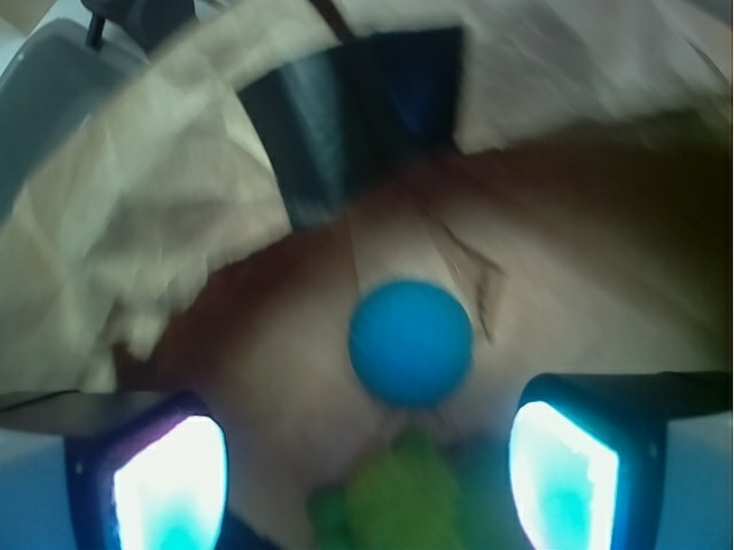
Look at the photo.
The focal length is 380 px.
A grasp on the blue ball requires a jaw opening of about 38mm.
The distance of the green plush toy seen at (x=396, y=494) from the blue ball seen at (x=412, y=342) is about 47mm.
